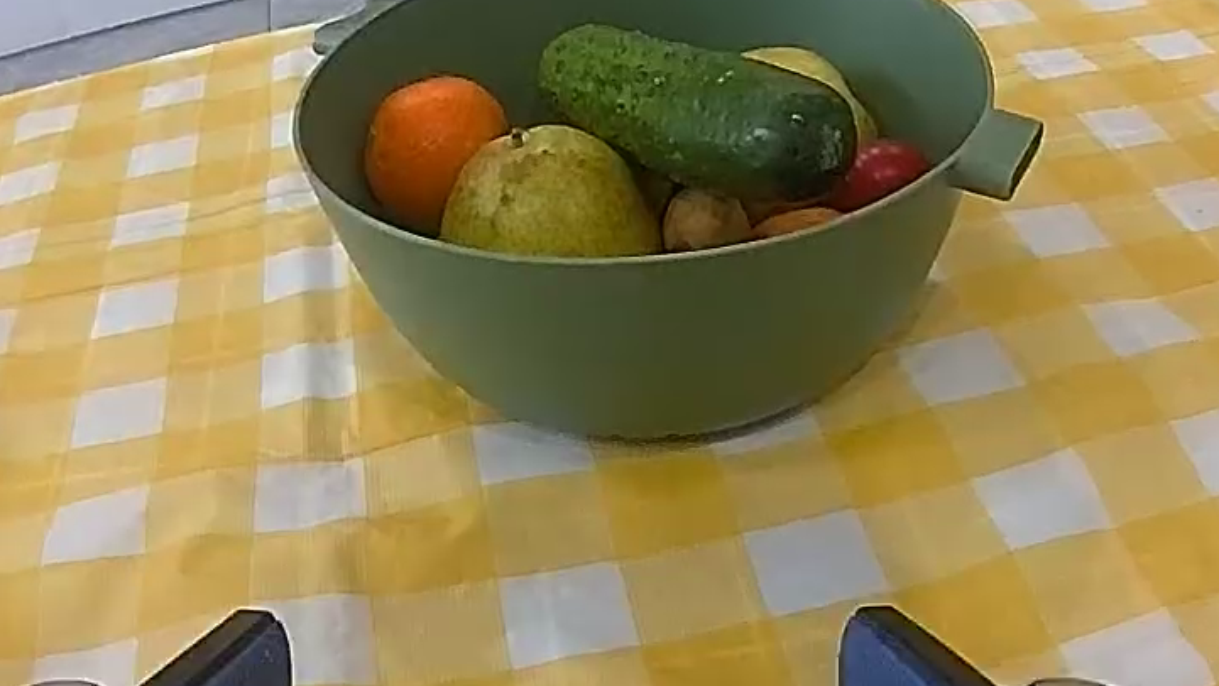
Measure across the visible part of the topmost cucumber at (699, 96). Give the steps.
Physical size ≈ 3.7 cm
Endpoints: (677, 187), (712, 47)
Size in the image = √((712 - 677)² + (187 - 47)²) = 144 px
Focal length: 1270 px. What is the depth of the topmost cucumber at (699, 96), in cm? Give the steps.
Distance = focal length · physical size / size in the image = 1270 · 3.7 / 144 = 32.6 cm
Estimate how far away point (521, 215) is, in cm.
32.8
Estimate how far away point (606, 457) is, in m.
0.338
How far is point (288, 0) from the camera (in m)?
1.686
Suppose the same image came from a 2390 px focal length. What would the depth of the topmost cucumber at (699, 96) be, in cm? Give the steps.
Distance = focal length · physical size / size in the image = 2390 · 3.7 / 144 = 61.4 cm
